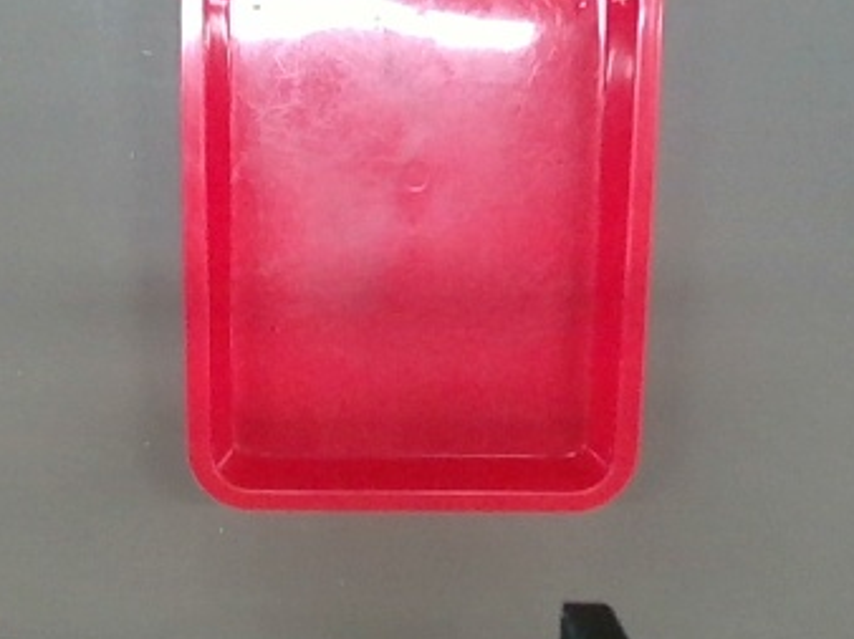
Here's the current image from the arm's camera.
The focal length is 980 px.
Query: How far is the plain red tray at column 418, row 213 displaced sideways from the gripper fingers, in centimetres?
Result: I'd say 5.6 cm to the right.
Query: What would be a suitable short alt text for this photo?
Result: Empty red tray on a grey surface
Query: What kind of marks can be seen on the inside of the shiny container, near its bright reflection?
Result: faint scratches and scuffs
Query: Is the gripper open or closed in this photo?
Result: can't tell, too little of it shows
